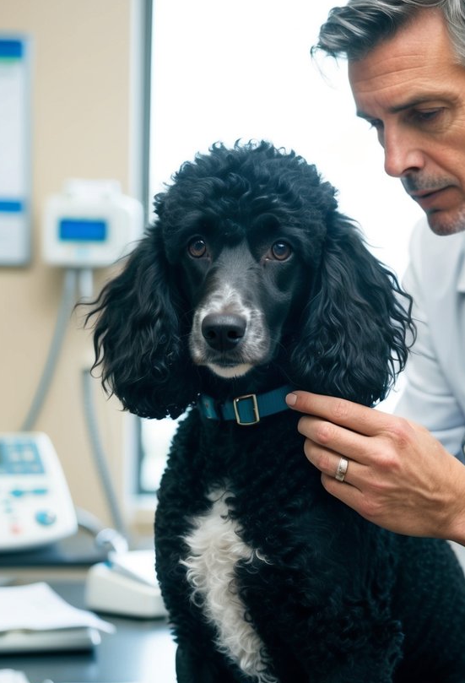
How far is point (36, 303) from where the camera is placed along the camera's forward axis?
2.72m

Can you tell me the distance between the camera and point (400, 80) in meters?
1.21

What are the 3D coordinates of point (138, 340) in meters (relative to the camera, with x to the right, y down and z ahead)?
(-0.09, 0.00, 1.05)

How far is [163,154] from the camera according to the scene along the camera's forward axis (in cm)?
299

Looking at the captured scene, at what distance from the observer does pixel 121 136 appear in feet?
8.89

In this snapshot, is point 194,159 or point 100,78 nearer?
point 194,159

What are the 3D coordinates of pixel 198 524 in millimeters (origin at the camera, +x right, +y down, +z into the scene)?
(-31, 169, 964)

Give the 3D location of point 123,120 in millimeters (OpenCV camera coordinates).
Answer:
(-279, -568, 2706)

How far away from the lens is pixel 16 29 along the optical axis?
2690 millimetres

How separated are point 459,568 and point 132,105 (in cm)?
190

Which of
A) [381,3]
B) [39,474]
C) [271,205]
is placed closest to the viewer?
[271,205]

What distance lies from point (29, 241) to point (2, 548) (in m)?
1.01

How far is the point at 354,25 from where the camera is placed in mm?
1219

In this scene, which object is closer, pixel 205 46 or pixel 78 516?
pixel 78 516

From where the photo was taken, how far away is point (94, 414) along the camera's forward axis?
8.88 ft

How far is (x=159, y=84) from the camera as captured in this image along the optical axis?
2.99 metres

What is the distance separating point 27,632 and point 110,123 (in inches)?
61.6

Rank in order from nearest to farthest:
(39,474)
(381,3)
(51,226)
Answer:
(381,3) → (39,474) → (51,226)

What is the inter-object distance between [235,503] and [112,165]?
1895 millimetres

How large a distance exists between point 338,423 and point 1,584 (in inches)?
47.8

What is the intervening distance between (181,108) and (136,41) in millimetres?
243

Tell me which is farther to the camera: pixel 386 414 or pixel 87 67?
pixel 87 67

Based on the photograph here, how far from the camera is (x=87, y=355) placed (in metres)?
2.72
